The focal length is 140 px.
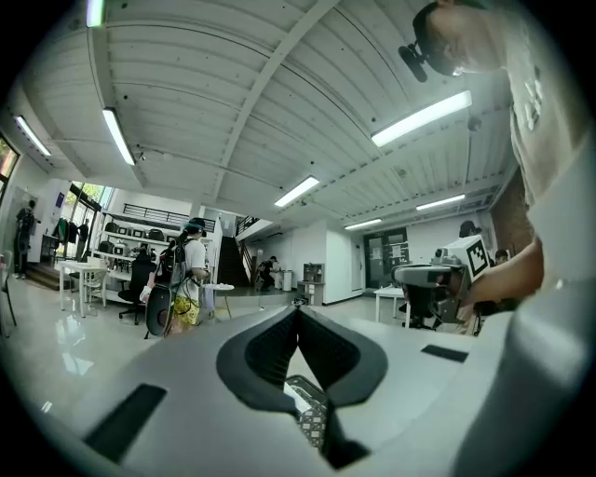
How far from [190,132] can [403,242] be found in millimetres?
6637

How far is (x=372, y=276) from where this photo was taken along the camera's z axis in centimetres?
534.9

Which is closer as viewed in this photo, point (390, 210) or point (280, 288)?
point (390, 210)

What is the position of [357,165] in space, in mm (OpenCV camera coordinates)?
(1038, -1287, 2205)

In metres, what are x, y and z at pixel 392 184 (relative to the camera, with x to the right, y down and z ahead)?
(2.056, -1.166, 2.619)

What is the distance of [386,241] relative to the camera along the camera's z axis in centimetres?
513.9

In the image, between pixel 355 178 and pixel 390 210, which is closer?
pixel 355 178

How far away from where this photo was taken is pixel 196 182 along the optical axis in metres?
2.688

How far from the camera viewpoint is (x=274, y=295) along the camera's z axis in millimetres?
3999

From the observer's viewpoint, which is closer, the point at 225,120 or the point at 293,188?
the point at 225,120

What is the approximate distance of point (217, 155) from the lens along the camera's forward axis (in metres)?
1.985

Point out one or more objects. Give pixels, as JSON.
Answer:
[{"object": "backpack", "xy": [174, 265]}]

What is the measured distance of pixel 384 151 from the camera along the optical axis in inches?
71.19

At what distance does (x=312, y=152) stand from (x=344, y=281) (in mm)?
4210

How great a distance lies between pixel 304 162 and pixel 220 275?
597.7cm

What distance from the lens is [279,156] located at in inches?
83.57

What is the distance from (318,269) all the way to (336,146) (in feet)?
11.729

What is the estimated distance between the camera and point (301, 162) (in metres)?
2.252
